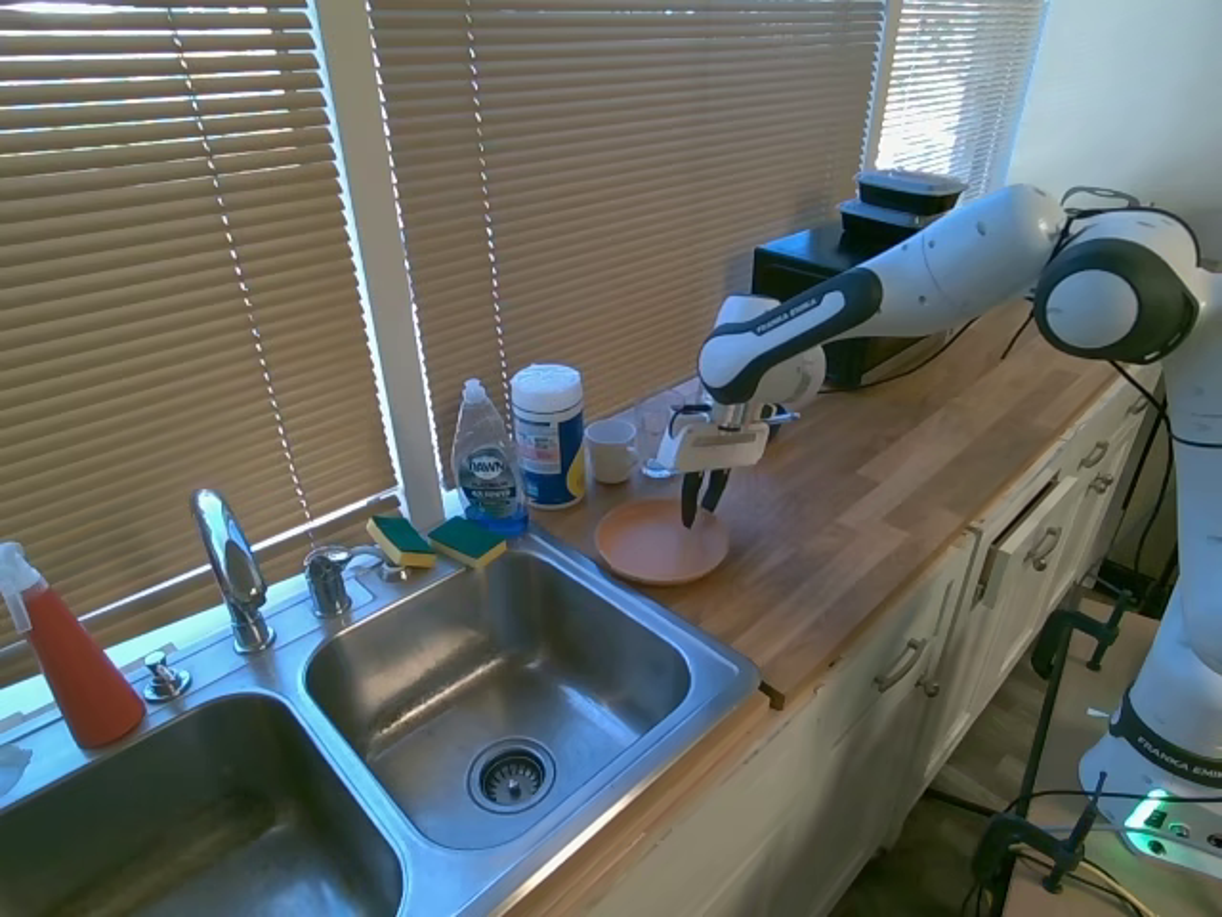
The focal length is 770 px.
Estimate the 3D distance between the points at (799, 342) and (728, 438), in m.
0.28
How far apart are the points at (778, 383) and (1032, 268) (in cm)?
30.4
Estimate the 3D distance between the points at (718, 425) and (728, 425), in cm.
1.4
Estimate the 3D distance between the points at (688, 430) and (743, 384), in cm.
14.9
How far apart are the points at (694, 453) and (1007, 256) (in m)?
0.47
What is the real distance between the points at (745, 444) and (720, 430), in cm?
7.5
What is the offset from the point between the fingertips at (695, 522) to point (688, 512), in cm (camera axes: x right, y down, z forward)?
-1.5, -1.7, -3.3
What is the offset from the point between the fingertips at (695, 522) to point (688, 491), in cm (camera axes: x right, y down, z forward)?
-1.6, -4.9, -4.4
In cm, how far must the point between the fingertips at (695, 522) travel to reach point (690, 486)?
7.8
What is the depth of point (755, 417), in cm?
109.7
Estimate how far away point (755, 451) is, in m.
1.17
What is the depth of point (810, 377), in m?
0.98
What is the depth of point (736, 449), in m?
1.13
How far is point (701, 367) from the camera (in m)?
0.95
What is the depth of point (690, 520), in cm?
114.0
